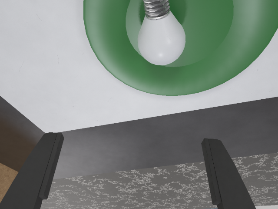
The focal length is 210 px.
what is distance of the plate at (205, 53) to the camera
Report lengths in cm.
27.8
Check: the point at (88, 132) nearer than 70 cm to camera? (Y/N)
Y.
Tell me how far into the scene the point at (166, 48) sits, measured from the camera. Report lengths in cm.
21.3
